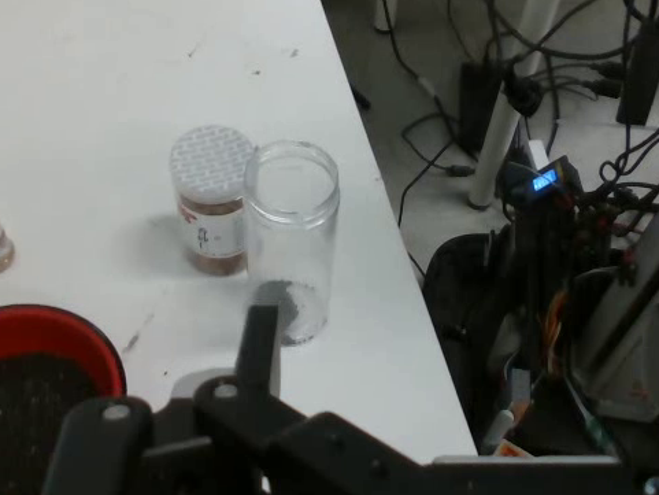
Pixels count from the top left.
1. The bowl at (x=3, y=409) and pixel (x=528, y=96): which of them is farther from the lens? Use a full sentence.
Between the bowl at (x=3, y=409) and pixel (x=528, y=96), the more distant from the lens is pixel (x=528, y=96).
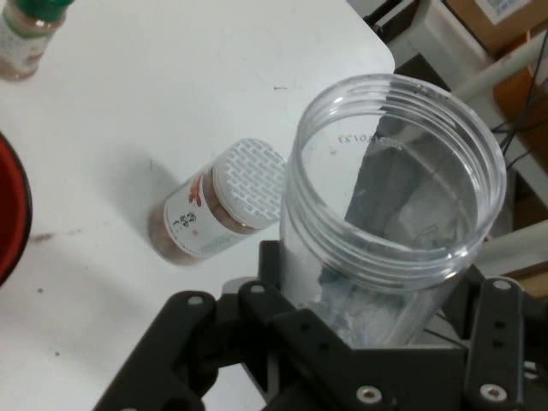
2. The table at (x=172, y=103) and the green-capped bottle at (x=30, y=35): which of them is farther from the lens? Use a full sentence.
Between the table at (x=172, y=103) and the green-capped bottle at (x=30, y=35), the more distant from the lens is the table.
